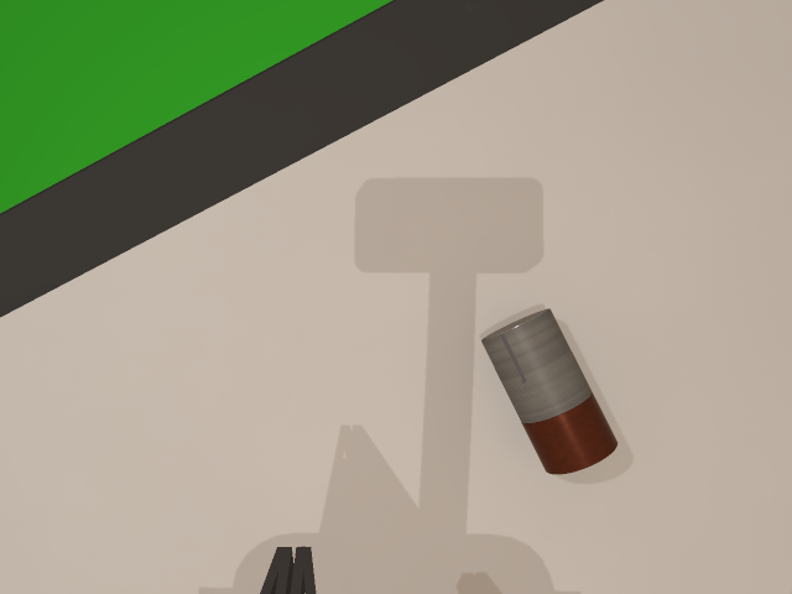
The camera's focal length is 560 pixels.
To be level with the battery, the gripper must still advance 0.063 metres.
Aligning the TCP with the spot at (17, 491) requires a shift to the left.
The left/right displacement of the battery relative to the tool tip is 0.074 metres right.
